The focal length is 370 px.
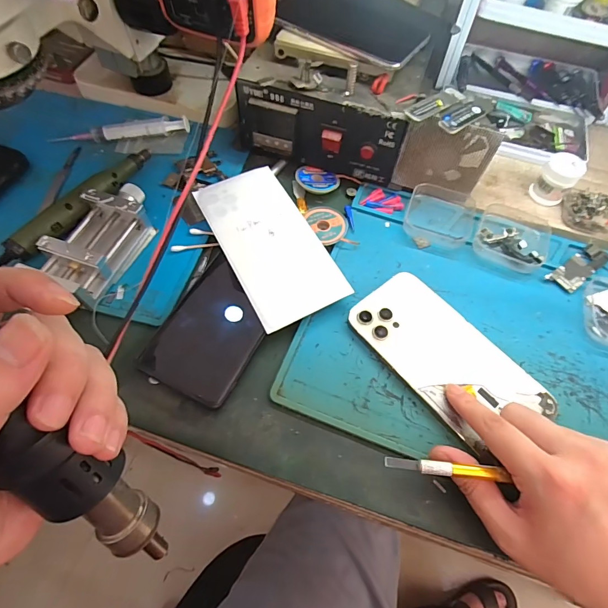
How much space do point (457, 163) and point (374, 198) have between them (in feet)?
0.271

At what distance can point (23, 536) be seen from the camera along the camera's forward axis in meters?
0.168

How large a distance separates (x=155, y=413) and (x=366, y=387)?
0.517 feet

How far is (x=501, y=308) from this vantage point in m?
0.325

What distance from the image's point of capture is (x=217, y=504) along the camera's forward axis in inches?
36.42

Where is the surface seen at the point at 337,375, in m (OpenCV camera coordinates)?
(0.027, 0.056, 0.294)

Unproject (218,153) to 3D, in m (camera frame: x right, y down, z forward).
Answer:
(-0.092, -0.162, 0.400)

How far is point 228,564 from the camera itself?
54.8cm

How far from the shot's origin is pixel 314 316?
0.316 metres

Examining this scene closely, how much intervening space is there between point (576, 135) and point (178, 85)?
47.3 centimetres

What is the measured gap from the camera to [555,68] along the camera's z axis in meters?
0.490

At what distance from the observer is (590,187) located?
1.317 feet

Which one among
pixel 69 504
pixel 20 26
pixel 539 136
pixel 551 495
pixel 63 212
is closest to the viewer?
pixel 69 504

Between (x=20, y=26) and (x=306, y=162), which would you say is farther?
(x=306, y=162)

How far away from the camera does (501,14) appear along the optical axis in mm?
399

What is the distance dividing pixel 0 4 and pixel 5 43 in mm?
23

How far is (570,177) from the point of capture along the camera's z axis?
36.1 cm

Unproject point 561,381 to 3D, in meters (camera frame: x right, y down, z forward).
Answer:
(0.204, 0.061, 0.293)

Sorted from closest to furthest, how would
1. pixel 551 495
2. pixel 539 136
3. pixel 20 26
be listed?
pixel 551 495 < pixel 20 26 < pixel 539 136

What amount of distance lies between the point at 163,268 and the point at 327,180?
0.600ft

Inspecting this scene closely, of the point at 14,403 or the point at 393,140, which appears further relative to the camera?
the point at 393,140

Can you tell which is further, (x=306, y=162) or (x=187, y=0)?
(x=306, y=162)

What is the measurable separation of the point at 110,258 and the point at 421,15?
396 mm
